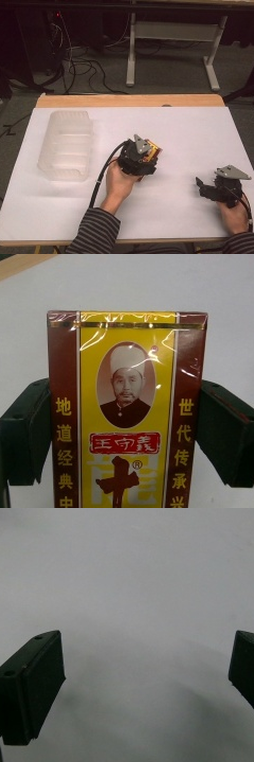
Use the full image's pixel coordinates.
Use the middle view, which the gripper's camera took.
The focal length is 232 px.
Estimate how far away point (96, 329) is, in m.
0.08
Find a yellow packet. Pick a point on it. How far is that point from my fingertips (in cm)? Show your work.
Where the fingertips would meet: at (119, 396), depth ≈ 11.4 cm
Yellow packet: at (128, 413), depth ≈ 8.7 cm
Forward = object depth − fingertip depth = 8.7 − 11.4 = -2.7 cm
Right of the fingertips ≈ 0.1 cm
Down from the fingertips ≈ 0.5 cm
Total distance = √(forward² + right² + down²) = √((-2.7)² + 0.1² + 0.5²) = 2.7 cm
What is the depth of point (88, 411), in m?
0.09
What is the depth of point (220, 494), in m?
0.15
